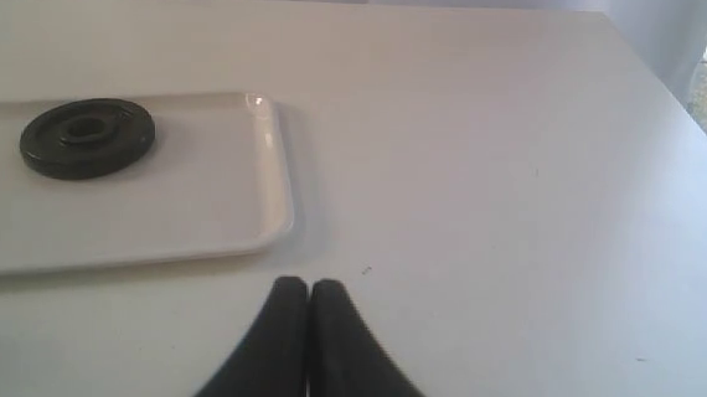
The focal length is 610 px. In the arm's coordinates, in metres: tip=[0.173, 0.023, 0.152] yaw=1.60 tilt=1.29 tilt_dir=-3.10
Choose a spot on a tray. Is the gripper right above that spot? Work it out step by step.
Tray: at (212, 218)
Going straight down, the gripper lands: below the picture
Gap right in the picture ≈ -0.065 m
Gap up in the picture ≈ 0.217 m
Picture right, in the arm's axes = (cos(yaw), sin(yaw)) = (cos(1.60), sin(1.60)) = (-0.029, 1.000)
Picture up, in the arm's axes = (-sin(yaw), cos(yaw)) = (-1.000, -0.029)
Move = gap right × picture right + gap up × picture up = -0.065 × (-0.029, 1.000) + 0.217 × (-1.000, -0.029) = (-0.215, -0.071) m
Goal = tip + move = (0.173, 0.023) + (-0.215, -0.071) = (-0.042, -0.048) m
Length of the move = √((-0.215)² + (-0.071)²) = 0.226 m
Lined up (within 0.02 m)? 0.226 ≥ 0.02, so no
